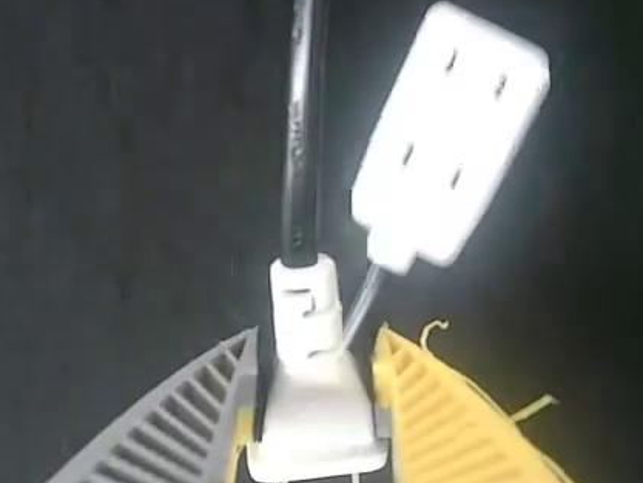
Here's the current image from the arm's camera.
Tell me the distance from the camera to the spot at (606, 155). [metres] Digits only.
0.174
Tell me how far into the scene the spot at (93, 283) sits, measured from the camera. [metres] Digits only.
0.198
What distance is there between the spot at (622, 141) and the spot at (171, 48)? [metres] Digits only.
0.118
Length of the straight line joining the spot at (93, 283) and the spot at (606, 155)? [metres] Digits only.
0.141
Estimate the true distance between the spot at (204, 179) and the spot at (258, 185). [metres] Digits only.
0.015
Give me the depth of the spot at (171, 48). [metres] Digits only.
0.188
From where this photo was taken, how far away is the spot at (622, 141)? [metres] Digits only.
0.173
